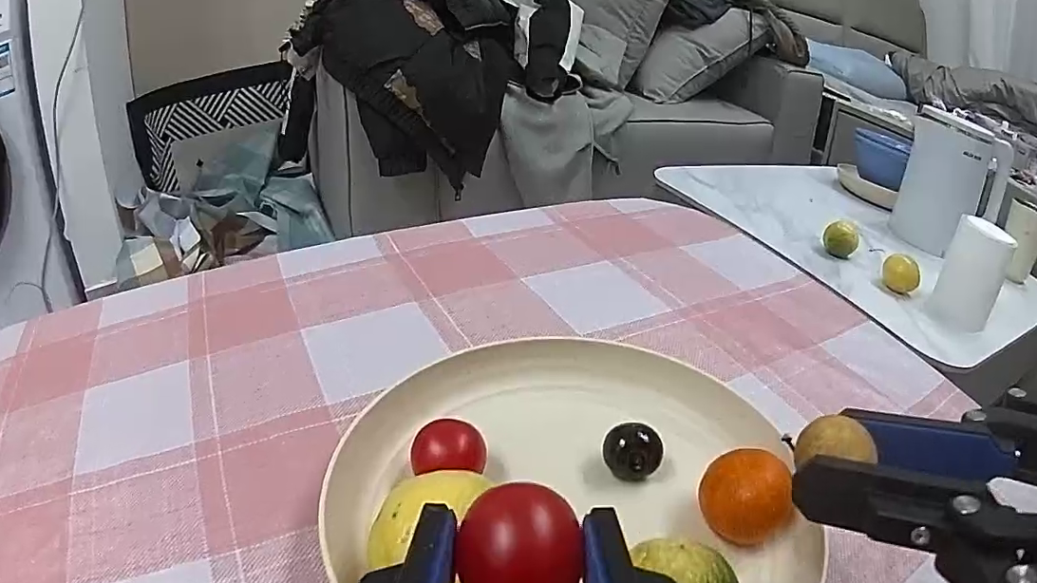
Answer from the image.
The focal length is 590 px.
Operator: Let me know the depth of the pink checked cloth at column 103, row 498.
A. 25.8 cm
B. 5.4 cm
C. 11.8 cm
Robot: A
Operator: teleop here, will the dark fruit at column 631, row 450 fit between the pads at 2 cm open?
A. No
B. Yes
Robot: A
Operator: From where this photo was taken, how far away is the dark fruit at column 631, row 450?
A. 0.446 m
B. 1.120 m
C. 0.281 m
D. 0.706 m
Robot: C
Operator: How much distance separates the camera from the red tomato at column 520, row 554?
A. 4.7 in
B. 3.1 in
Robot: A
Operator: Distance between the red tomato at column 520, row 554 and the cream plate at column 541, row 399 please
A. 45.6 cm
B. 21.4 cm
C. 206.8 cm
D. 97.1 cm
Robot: B
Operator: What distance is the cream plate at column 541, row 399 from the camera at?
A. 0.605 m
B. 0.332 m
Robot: B
